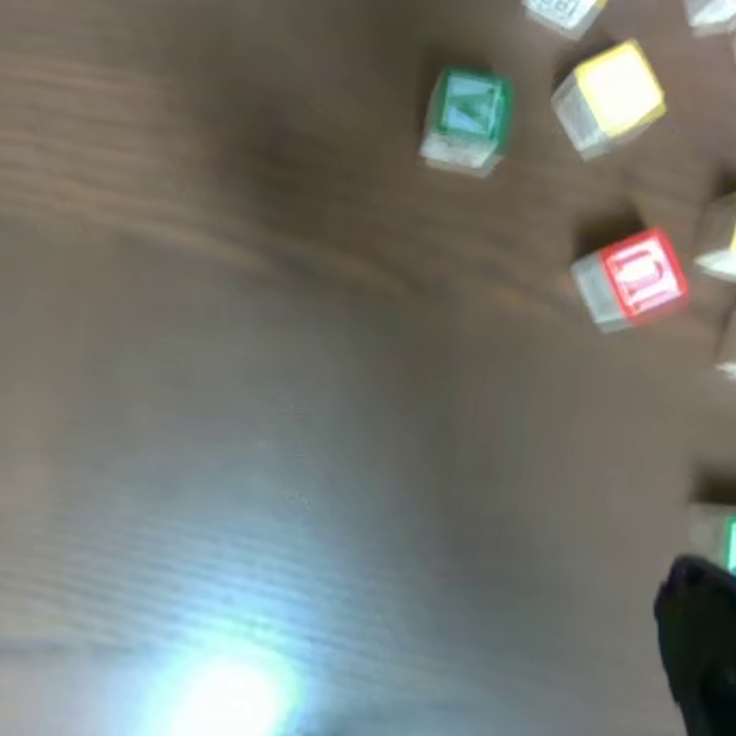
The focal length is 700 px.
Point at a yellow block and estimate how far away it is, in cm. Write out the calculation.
Pixel: (618, 82)
Endpoints: (603, 55), (639, 126)
Apparent size = sqrt((639 - 603)**2 + (126 - 55)**2) = 80 px
Actual size ~ 3.4 cm
Distance from the camera = focal length * actual size / apparent size = 700 * 3.4 / 80 = 29.8 cm
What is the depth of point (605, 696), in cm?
31.4
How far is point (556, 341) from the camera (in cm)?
32.2
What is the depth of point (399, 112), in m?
0.33
